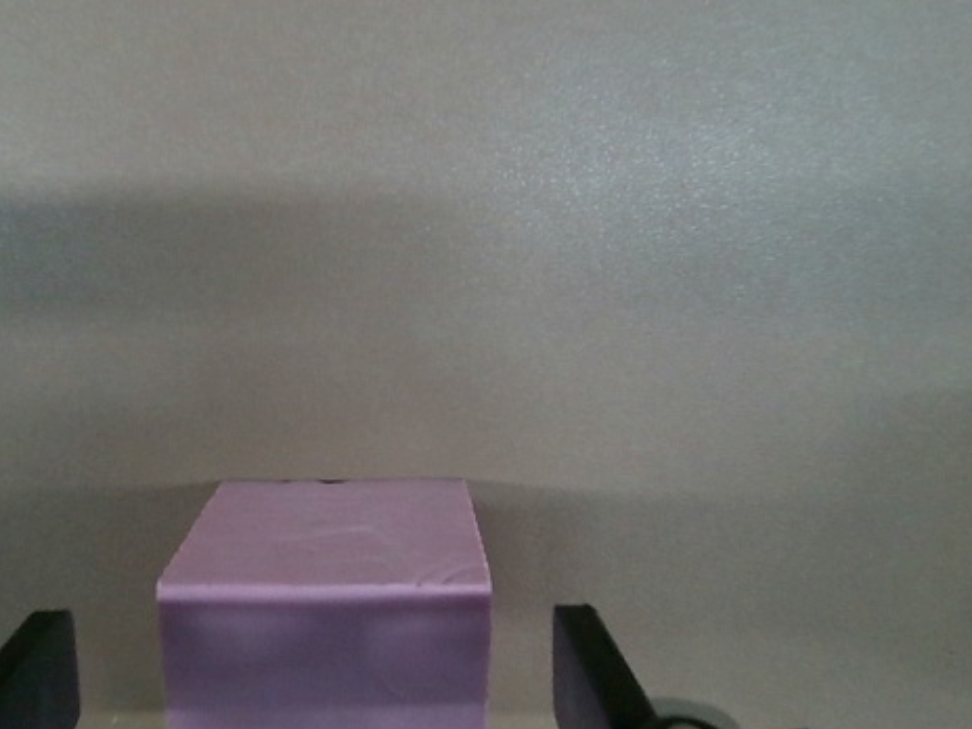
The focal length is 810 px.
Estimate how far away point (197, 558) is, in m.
0.15
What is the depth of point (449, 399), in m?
0.20
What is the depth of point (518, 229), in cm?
19.6
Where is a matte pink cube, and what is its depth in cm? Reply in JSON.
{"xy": [325, 606], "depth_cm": 14.0}
